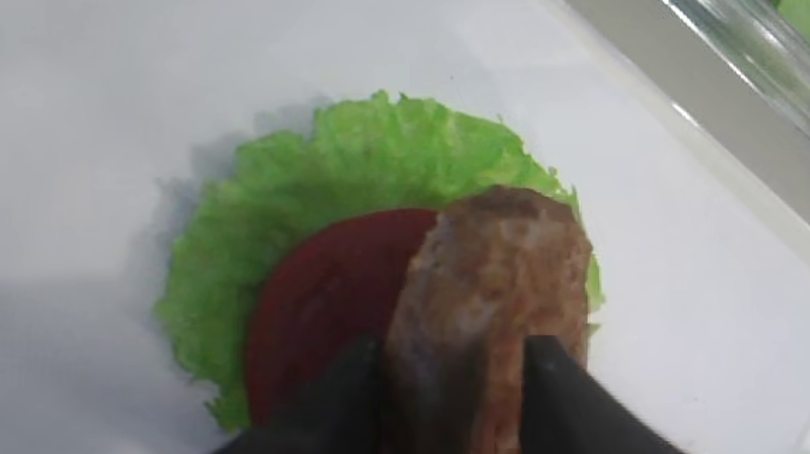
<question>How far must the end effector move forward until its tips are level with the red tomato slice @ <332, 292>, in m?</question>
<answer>Around 0.053 m forward.</answer>
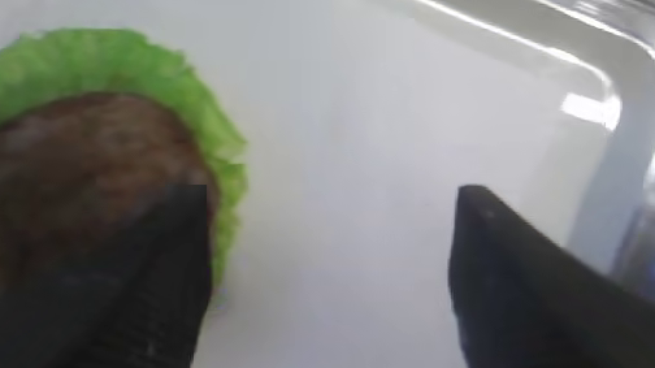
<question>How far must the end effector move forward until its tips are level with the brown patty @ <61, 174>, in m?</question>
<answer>Around 0.076 m forward.</answer>
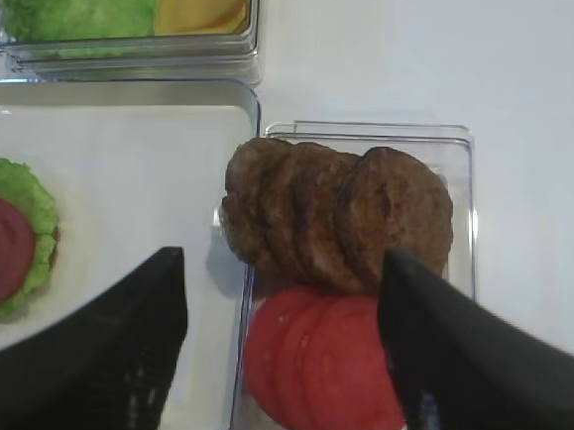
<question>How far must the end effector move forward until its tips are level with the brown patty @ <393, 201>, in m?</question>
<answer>Around 0.169 m forward.</answer>
